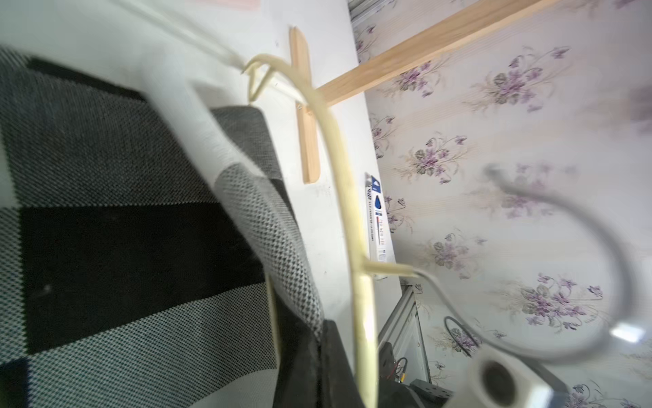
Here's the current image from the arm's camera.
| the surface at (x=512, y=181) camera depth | 511 mm |
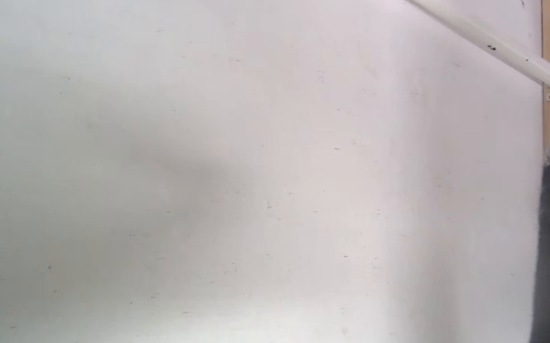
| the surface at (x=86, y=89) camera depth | 165 mm |
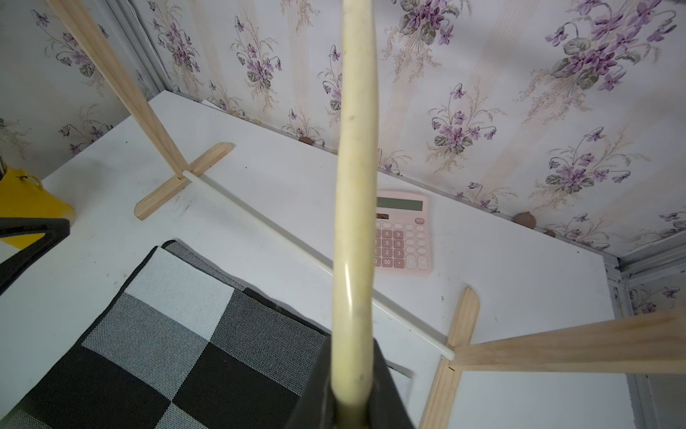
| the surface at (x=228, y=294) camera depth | 391 mm |
